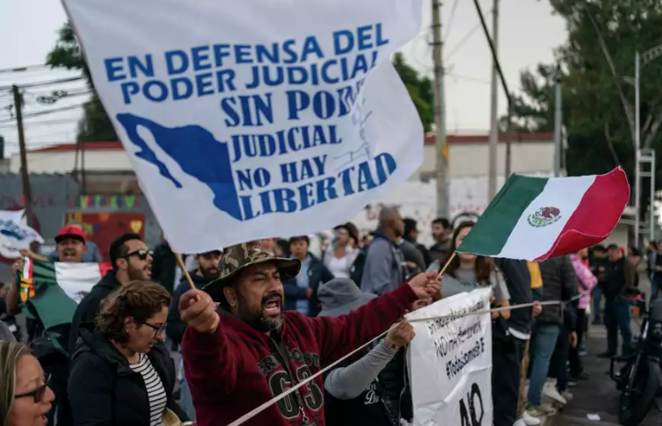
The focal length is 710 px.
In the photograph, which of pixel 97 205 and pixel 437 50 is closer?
pixel 437 50

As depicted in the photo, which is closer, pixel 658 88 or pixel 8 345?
pixel 8 345

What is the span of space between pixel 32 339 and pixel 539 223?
162 inches

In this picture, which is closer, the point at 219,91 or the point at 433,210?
the point at 219,91

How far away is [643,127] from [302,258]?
36.9m

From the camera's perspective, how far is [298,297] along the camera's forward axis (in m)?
7.29

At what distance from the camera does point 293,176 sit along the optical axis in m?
2.67

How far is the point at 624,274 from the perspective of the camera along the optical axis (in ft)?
34.4

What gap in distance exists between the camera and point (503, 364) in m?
6.02

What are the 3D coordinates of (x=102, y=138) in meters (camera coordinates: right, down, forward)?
(-16.02, -5.22, 49.86)

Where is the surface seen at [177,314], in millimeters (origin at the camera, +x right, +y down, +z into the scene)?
(-1271, 842, 5900)

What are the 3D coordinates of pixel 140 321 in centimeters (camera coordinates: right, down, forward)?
(-86, 49, 323)

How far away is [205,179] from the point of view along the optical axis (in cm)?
243

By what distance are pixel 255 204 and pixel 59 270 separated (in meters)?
3.55

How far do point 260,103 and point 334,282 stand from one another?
5.90 ft

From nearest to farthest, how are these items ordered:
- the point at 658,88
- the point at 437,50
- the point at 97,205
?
the point at 437,50 < the point at 97,205 < the point at 658,88

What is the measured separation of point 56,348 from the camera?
4.83m

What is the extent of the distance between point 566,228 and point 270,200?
1.90m

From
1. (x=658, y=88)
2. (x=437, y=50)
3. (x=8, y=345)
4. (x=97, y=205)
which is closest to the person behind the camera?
(x=8, y=345)

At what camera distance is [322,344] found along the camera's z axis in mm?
3261

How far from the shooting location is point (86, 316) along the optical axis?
4356mm

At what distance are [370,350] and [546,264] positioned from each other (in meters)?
4.43

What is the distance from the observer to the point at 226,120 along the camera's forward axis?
2.50m
